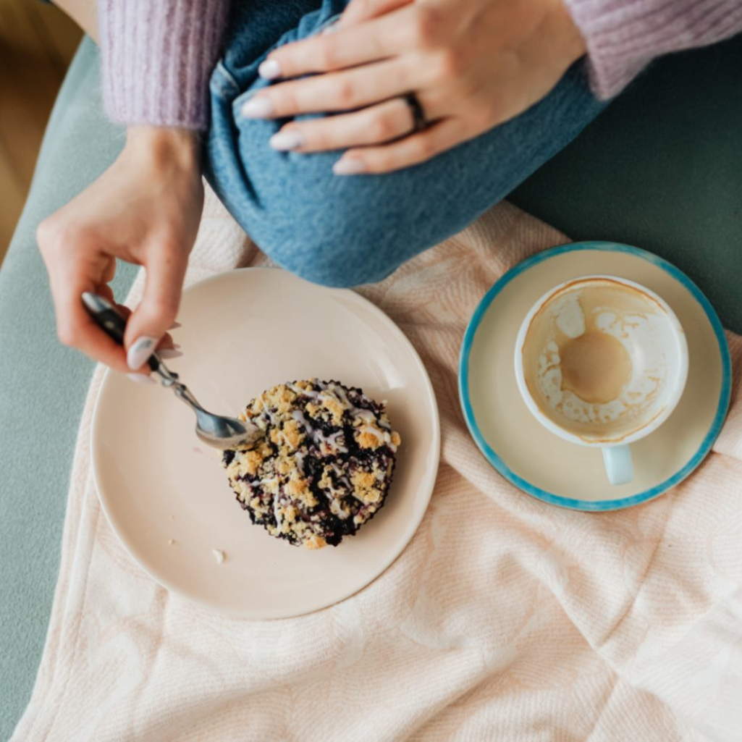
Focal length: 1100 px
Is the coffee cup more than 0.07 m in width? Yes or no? yes
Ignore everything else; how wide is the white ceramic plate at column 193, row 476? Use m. That'd be about 0.201 m.
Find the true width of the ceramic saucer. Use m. Probably around 0.153 m.
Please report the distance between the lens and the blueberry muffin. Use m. 0.605 m or so.
